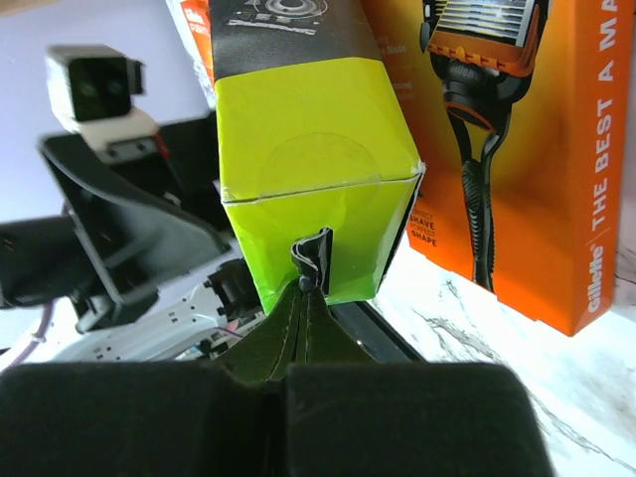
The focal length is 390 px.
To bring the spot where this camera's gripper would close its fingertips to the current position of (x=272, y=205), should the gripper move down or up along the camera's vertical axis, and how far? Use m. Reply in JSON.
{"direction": "up", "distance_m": 0.029}

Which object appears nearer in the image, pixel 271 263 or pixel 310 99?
pixel 310 99

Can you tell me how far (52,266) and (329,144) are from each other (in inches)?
10.04

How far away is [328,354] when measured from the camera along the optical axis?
81 millimetres

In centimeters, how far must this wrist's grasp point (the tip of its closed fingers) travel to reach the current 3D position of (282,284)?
1.0

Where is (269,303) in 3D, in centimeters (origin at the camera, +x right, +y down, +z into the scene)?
(-2.0, 2.5, 15.7)

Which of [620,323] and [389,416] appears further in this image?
[620,323]

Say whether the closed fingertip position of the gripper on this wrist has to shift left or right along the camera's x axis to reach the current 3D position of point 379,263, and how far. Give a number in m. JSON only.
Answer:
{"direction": "right", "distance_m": 0.027}

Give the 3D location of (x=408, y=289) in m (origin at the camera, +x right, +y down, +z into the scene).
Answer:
(0.071, 0.040, 0.316)

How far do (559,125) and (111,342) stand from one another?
562 millimetres

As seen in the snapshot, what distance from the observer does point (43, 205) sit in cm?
68.8

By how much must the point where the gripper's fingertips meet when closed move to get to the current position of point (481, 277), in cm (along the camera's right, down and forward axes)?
(7.9, -0.3, 2.7)

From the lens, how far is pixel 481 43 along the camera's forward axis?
4.62 inches

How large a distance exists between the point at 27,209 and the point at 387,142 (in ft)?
2.583

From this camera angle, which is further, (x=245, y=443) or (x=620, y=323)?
(x=620, y=323)

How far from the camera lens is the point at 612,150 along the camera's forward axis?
114 millimetres

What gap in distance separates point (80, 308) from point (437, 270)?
306mm

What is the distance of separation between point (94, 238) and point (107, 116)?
98 mm

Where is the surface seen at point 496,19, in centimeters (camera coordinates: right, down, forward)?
(5.0, -6.3, 10.9)

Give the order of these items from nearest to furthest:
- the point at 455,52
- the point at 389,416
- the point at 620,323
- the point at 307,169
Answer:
the point at 389,416
the point at 307,169
the point at 455,52
the point at 620,323

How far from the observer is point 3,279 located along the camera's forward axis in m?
0.249

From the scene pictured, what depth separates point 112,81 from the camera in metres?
0.252

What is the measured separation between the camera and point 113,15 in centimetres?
62.3

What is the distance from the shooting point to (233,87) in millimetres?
114

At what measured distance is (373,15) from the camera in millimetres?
152

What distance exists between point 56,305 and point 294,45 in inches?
14.36

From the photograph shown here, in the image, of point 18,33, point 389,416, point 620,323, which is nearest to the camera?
point 389,416
